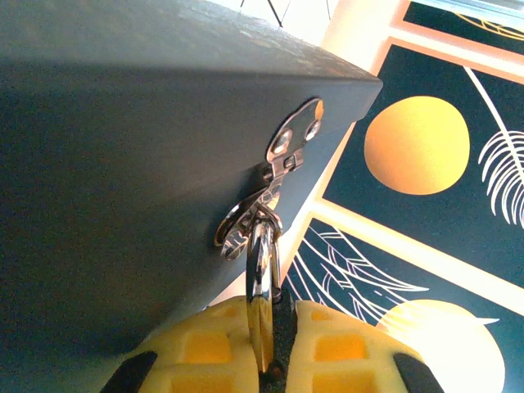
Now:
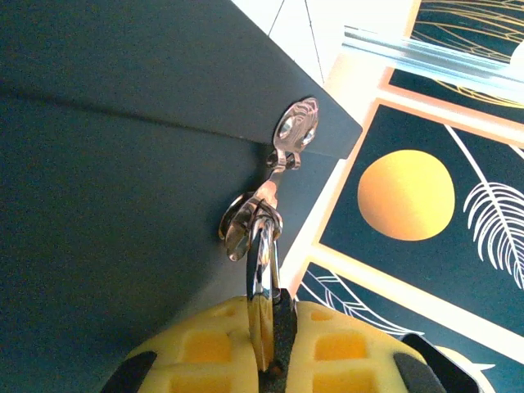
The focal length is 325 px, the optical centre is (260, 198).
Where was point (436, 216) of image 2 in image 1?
[448, 169]
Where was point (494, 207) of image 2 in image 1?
[512, 158]
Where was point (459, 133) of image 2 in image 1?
[480, 75]
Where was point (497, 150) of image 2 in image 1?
[521, 94]
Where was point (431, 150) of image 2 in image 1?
[446, 95]
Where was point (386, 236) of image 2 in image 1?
[393, 190]
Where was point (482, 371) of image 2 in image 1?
[485, 325]
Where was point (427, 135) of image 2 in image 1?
[443, 79]
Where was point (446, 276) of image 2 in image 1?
[455, 231]
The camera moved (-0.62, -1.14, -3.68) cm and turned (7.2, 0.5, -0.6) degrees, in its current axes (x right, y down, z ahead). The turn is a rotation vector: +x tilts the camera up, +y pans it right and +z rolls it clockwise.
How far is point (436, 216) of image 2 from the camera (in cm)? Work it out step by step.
Match in image 1: (448, 169)
Lens distortion: small
Without the rotation = (448, 169) rotated by (-7.2, -0.5, 0.6) degrees = (444, 212)
Shift in x = 444 − 436 = 8 px, too small to triangulate
Estimated depth ≈ 60.9 cm
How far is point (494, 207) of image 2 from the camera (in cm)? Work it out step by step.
Match in image 1: (512, 158)
Lens distortion: small
Without the rotation = (512, 158) rotated by (-7.2, -0.5, 0.6) degrees = (506, 202)
Shift in x = 506 − 494 = 12 px
Pixels from centre = 506 − 260 = 246 px
Depth = (focal length × move right − pixels from centre × move ahead) / shift = (325 × (-0.62) − 246 × (-3.68)) / 12 = (-201.5 − (-905.28)) / 12 = 703.78 / 12 = 58.6 cm
